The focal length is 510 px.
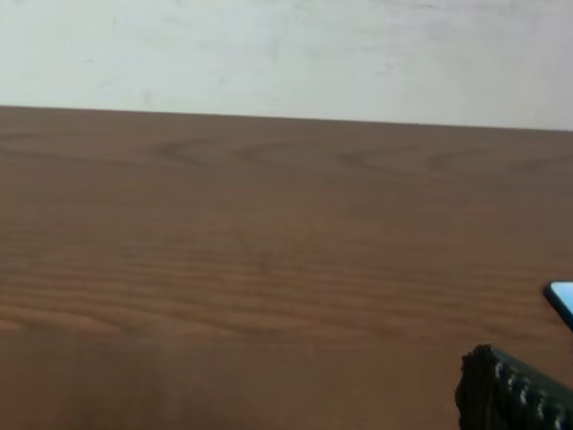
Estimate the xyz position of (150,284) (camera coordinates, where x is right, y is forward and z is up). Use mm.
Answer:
(-96, 348, -48)

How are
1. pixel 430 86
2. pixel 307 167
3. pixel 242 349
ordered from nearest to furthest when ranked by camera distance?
pixel 242 349
pixel 307 167
pixel 430 86

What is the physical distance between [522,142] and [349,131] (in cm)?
20.7

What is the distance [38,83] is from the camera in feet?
1.817

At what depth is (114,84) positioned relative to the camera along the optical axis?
56.7 cm

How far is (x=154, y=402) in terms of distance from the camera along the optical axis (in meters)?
0.272

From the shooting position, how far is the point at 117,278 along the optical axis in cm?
34.9

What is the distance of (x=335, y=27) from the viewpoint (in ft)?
1.856

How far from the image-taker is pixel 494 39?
1.969ft

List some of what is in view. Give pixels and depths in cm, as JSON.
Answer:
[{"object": "pale wall", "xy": [220, 10], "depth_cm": 53.8}]

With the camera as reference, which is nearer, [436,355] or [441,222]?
[436,355]

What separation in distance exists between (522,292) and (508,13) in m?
0.347

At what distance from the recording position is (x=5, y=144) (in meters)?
0.488

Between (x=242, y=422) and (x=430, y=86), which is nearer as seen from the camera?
(x=242, y=422)

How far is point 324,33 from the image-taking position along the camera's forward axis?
1.865ft

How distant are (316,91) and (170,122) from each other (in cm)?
17.7

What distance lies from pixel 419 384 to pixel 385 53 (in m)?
0.400

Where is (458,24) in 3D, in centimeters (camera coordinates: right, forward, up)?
(19.0, 58.3, 21.4)
